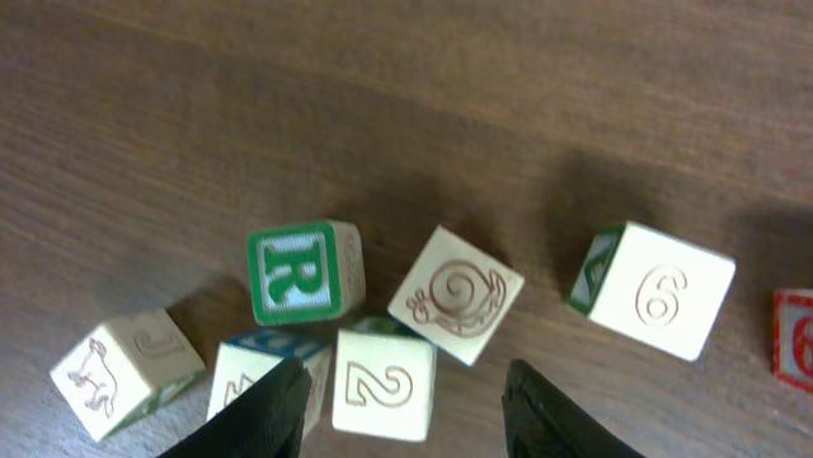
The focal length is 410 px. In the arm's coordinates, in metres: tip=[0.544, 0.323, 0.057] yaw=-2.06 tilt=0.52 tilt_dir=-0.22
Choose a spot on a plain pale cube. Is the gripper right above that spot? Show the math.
Plain pale cube: pixel (385, 361)
Where the gripper would land: (417, 351)
Gap right in the image ≈ -0.009 m
Gap up in the image ≈ -0.004 m
Image right, in the arm's axes = (cos(yaw), sin(yaw)) = (cos(-2.06), sin(-2.06)) = (-0.470, -0.883)
Image up, in the arm's axes = (-sin(yaw), cos(yaw)) = (0.883, -0.470)
Move = gap right × image right + gap up × image up = -0.009 × (-0.470, -0.883) + (-0.004) × (0.883, -0.470) = (0.001, 0.010) m
Target = tip + move = (0.544, 0.323) + (0.001, 0.010) = (0.545, 0.333) m
Length of the move = √(0.001² + 0.010²) = 0.010 m
Lined up (within 0.02 m)? 0.010 < 0.02, so yes
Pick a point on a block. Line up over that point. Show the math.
Block: pixel (653, 280)
Where the gripper would land: (417, 351)
Gap right in the image ≈ 0.067 m
Gap up in the image ≈ 0.022 m
Image right, in the arm's axes = (cos(yaw), sin(yaw)) = (cos(-2.06), sin(-2.06)) = (-0.470, -0.883)
Image up, in the arm's axes = (-sin(yaw), cos(yaw)) = (0.883, -0.470)
Move = gap right × image right + gap up × image up = 0.067 × (-0.470, -0.883) + 0.022 × (0.883, -0.470) = (-0.012, -0.070) m
Target = tip + move = (0.544, 0.323) + (-0.012, -0.070) = (0.532, 0.253) m
Length of the move = √((-0.012)² + (-0.070)²) = 0.071 m
Lined up before the move (within 0.02 m)? 0.071 ≥ 0.02, so no
